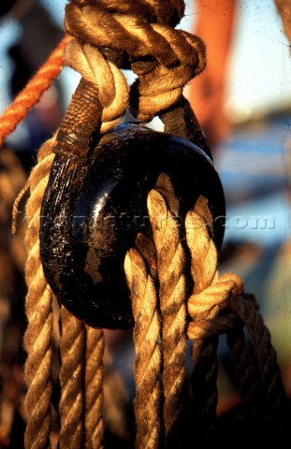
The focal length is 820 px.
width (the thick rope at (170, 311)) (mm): 17
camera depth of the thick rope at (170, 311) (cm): 58
